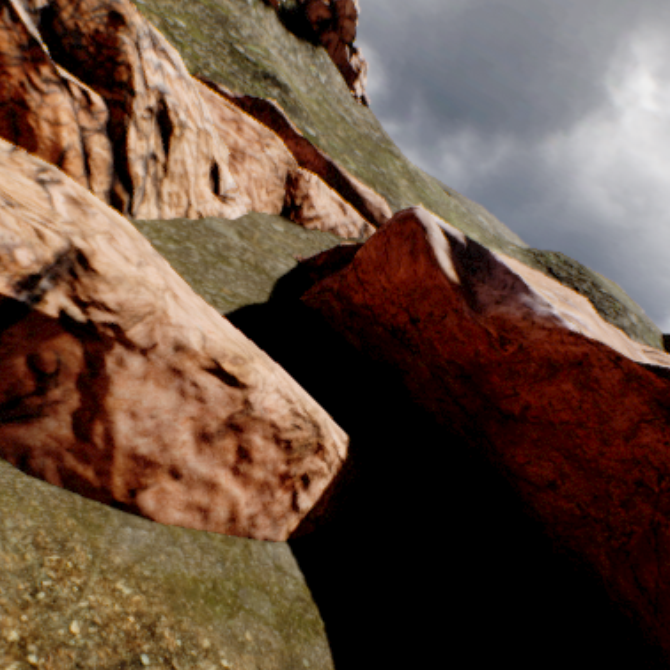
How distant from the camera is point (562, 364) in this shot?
1624 centimetres

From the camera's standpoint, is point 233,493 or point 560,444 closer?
point 233,493

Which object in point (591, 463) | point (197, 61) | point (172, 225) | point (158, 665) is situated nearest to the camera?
point (158, 665)

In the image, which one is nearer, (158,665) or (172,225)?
(158,665)

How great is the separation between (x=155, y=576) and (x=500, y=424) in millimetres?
12342

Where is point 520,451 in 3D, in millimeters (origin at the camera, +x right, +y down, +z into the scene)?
(5800, 3754, 17786)

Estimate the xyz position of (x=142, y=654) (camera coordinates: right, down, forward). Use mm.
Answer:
(-3040, 5045, 8122)

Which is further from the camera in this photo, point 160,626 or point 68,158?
point 68,158

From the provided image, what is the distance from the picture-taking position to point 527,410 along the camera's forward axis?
56.4 ft

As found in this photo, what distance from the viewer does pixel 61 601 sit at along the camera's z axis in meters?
8.16

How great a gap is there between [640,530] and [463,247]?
34.2 feet

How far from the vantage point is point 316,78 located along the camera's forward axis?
223 feet

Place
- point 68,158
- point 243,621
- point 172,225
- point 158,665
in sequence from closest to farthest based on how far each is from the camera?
point 158,665 < point 243,621 < point 68,158 < point 172,225

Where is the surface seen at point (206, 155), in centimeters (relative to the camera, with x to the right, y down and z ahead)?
(-555, -742, 2549)

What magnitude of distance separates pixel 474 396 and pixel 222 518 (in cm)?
1067

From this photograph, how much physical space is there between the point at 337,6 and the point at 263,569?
77214 millimetres

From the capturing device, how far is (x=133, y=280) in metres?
12.1

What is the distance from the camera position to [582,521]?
54.7ft

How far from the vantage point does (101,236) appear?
12762mm

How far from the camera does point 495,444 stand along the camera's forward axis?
18.5 m

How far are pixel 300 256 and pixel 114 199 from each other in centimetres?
948

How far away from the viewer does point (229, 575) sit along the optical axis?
33.9 feet

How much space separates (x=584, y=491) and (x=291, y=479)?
9.38 metres
